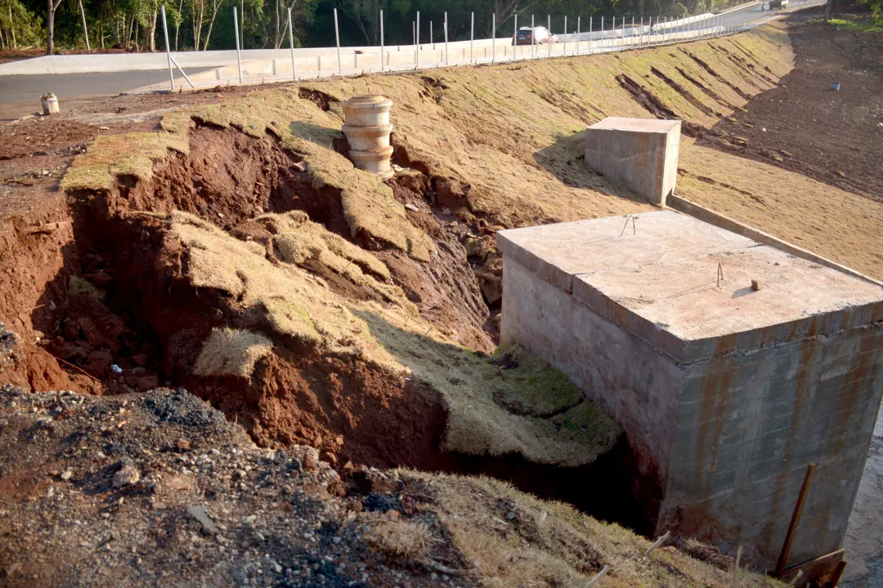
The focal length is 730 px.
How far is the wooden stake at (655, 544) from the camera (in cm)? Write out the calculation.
Endpoints: (644, 555), (670, 531)
Actual span ~ 32.2 cm
Span in pixels = sqrt((670 - 644)**2 + (555 - 531)**2) = 35 px
Depth = focal length * actual span / span in pixels = 730 * 32.2 / 35 = 671.6 cm
